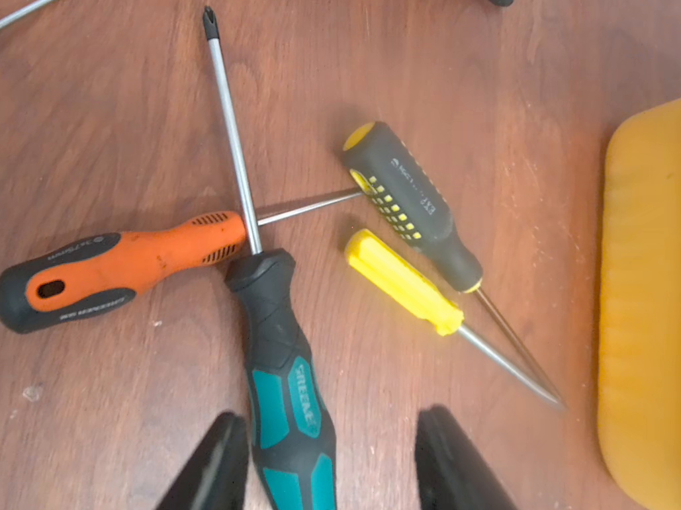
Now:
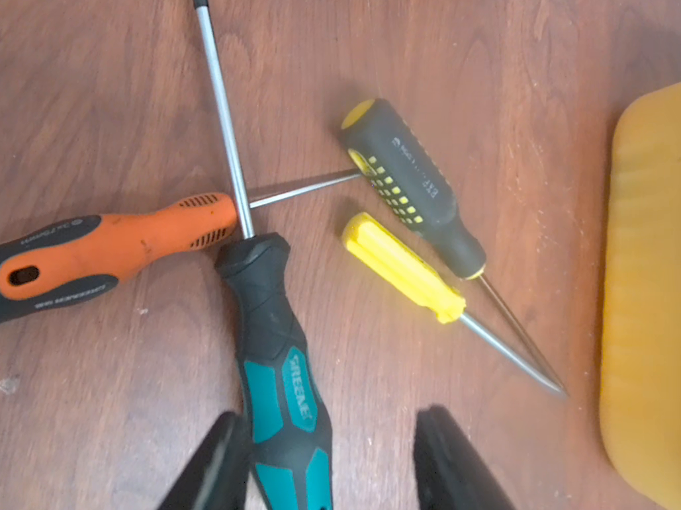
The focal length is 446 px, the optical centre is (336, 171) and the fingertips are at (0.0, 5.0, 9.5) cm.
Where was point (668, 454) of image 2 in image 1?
[665, 466]
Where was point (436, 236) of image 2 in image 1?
[434, 251]
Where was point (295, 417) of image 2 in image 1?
[300, 423]
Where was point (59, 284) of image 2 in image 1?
[83, 296]
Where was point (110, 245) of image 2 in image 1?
[129, 260]
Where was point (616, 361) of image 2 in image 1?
[612, 373]
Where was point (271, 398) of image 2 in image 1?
[278, 405]
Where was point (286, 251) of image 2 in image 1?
[291, 266]
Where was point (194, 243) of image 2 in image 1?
[205, 258]
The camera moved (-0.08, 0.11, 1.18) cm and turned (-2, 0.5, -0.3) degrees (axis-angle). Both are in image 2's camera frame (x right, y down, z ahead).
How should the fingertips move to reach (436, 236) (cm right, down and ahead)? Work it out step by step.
Match in image 1: (434, 251)
Lens distortion: small
Without the rotation = (434, 251) rotated by (2, -0.5, 0.3) degrees = (429, 235)
Parallax in x = 429 − 436 = -7 px, too small to triangulate
Depth ≈ 20.3 cm
Right of the camera ≈ 4.6 cm
Down from the camera ≈ 2.8 cm
Offset = (right, down, depth) − fingertips = (4.6, 2.8, 20.3) − (0.0, 5.0, 9.5) = (4.6, -2.2, 10.8) cm
Would the fingertips close on that exact spot? no
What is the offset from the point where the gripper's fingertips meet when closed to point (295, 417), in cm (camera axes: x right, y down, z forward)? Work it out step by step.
Match in image 1: (300, 423)
Lens distortion: small
Without the rotation = (300, 423) rotated by (2, -0.5, 0.3) degrees = (296, 403)
Parallax in y = 403 − 417 = -14 px
Pixels from centre = 403 − 171 = 232 px
Depth = (focal length × move down − pixels from centre × move ahead) / parallax = (446 × 0.11 − 232 × 1.18) / (-14) = (49.06 − 273.76) / (-14) = -224.7 / (-14) = 16.1 cm
Right of the camera ≈ -1.5 cm
Down from the camera ≈ 8.3 cm
Offset = (right, down, depth) − fingertips = (-1.5, 8.3, 16.1) − (0.0, 5.0, 9.5) = (-1.5, 3.3, 6.6) cm
Would the fingertips close on that exact spot? no
